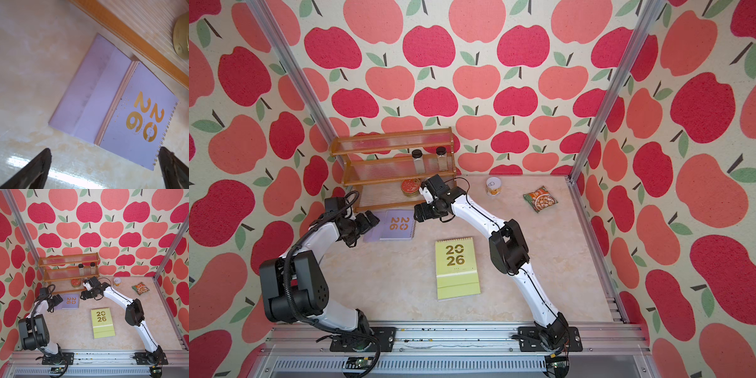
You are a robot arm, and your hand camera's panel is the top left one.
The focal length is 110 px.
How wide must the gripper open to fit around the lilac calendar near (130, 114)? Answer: 149 millimetres
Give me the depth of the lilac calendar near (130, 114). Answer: 183 millimetres
